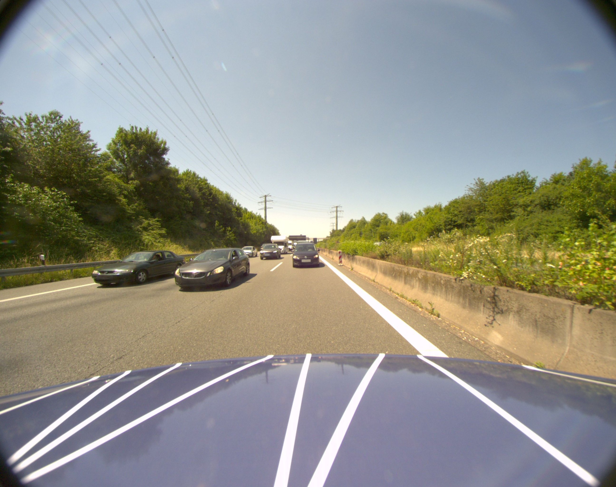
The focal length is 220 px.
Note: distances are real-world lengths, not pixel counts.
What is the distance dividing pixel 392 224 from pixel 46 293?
75490mm

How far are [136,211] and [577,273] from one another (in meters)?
34.9

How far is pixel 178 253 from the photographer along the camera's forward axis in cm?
2452

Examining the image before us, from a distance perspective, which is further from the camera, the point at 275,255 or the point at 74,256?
the point at 275,255

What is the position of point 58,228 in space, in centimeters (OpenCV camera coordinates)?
(-1695, -118, 1463)

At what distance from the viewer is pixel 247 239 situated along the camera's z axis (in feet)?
208

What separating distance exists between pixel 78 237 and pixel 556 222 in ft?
142

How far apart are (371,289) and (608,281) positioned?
555cm

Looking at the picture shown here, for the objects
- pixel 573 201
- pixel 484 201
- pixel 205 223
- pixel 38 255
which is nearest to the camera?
pixel 38 255

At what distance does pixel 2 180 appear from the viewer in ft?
46.9

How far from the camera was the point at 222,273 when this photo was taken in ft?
25.3

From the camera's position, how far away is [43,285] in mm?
10270

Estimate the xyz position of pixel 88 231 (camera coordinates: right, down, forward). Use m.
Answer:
(-18.83, -1.26, 18.41)

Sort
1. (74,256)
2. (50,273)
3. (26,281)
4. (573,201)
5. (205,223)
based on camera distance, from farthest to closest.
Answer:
(205,223)
(573,201)
(74,256)
(50,273)
(26,281)

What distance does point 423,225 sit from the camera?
52.6 meters

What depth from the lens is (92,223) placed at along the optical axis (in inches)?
819

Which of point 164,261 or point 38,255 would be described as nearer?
point 164,261

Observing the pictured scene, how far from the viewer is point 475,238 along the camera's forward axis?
32.8 metres

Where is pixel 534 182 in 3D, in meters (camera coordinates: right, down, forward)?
(31.53, -8.95, 30.34)

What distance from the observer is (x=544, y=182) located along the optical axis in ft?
102

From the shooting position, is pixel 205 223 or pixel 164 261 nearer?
pixel 164 261

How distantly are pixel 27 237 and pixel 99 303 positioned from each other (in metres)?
12.2

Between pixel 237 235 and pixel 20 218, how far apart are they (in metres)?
43.9
